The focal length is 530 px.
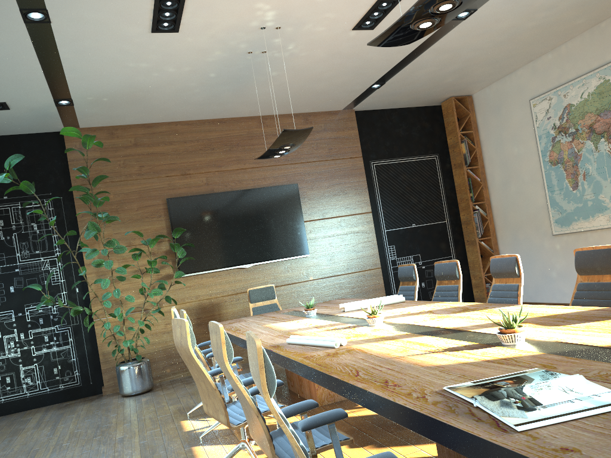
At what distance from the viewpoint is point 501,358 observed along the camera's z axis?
2.32m

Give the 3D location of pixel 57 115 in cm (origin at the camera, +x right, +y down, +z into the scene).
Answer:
(-317, -176, 677)

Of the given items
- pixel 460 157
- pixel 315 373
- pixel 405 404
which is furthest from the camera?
pixel 460 157

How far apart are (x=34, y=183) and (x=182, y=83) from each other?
2361 mm

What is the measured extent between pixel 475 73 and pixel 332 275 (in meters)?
3.76

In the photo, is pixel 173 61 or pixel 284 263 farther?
pixel 284 263

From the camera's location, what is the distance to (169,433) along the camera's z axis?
16.0 feet

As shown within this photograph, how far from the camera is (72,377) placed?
23.8 feet

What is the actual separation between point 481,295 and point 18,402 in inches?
284

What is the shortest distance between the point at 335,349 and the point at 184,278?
4883mm

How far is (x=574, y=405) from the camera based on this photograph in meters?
1.56

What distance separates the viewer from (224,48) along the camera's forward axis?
5582mm

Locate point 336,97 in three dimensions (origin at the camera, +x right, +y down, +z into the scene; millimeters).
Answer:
(472, -2351, 7967)

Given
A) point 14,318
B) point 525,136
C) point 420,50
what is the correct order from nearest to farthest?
point 420,50
point 14,318
point 525,136

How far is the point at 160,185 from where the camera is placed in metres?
7.69

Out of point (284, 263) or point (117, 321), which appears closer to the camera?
point (117, 321)

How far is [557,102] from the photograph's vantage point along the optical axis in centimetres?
746

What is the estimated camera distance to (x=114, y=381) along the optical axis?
7317mm

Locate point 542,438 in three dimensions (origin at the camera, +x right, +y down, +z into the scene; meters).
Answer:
(0.62, 0.49, 1.40)

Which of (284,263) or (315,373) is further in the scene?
(284,263)

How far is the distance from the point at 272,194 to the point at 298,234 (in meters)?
0.74

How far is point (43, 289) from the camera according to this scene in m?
7.20

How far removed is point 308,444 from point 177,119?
6227 millimetres
